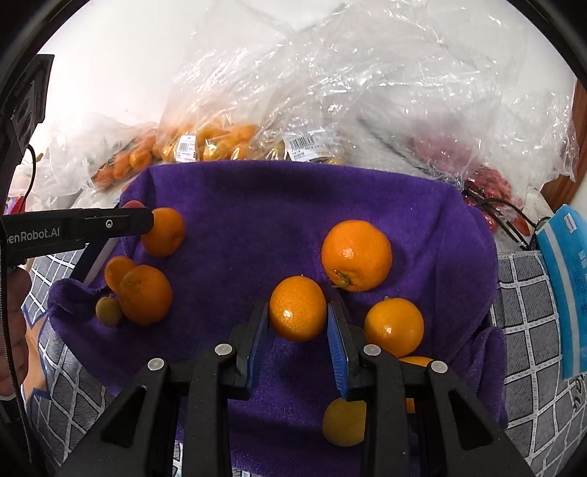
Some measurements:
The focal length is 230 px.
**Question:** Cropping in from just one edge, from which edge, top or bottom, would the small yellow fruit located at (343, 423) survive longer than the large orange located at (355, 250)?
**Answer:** Top

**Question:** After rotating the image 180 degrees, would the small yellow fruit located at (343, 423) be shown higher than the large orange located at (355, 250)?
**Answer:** Yes

